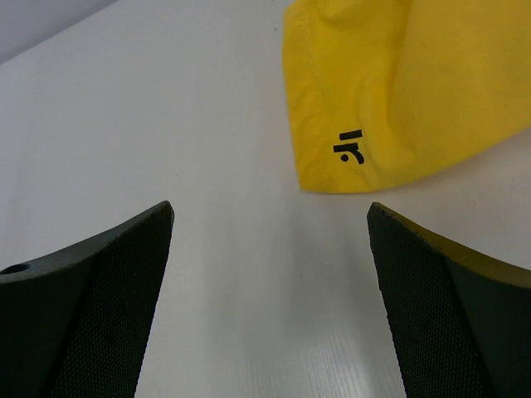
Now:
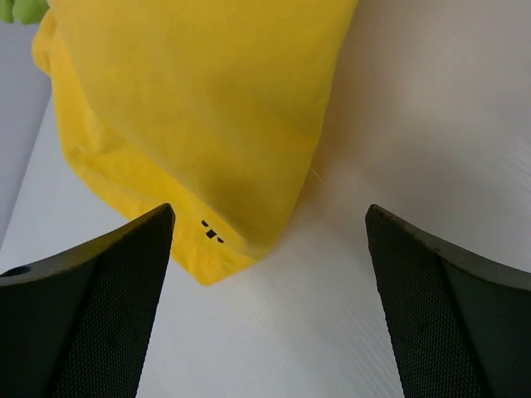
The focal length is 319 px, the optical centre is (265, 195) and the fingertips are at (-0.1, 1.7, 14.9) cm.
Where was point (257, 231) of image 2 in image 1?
[407, 163]
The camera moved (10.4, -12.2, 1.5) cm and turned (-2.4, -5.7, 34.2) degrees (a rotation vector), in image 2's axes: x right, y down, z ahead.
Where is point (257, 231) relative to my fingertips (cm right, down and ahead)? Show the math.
In image 1: (407, 163)
Lens distortion: small
Corrected for the turn = (407, 163) rotated by (2.4, 5.7, -34.2) degrees = (397, 60)
Parallax in y = 60 − 231 = -171 px
Pixels from centre = 60 − 195 = -135 px
Depth = (focal length × move down − pixels from centre × move ahead) / parallax = (319 × (-12.2) − (-135) × 1.5) / (-171) = (-3891.8 − (-202.5)) / (-171) = -3689.3 / (-171) = 21.6 cm
Right of the camera = (x − centre x) × depth / focal length = (257 − 265) × 21.6 / 319 = -0.5 cm
Down from the camera = (y − centre y) × depth / focal length = (231 − 195) × 21.6 / 319 = 2.4 cm
Offset = (right, down, depth) − fingertips = (-0.5, 2.4, 21.6) − (-0.1, 1.7, 14.9) = (-0.4, 0.7, 6.7) cm
Between the fingers? no
